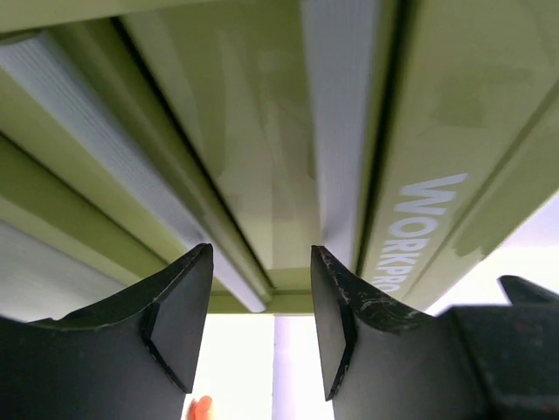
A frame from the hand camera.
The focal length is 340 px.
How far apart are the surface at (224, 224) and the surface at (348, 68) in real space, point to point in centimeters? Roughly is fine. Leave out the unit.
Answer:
10
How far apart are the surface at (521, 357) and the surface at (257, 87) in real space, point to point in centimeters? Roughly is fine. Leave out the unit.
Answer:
8
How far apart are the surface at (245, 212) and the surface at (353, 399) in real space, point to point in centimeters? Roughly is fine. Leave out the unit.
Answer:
10
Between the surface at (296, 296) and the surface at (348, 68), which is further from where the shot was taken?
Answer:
surface at (296, 296)
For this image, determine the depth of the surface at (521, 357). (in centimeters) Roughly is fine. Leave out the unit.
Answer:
3
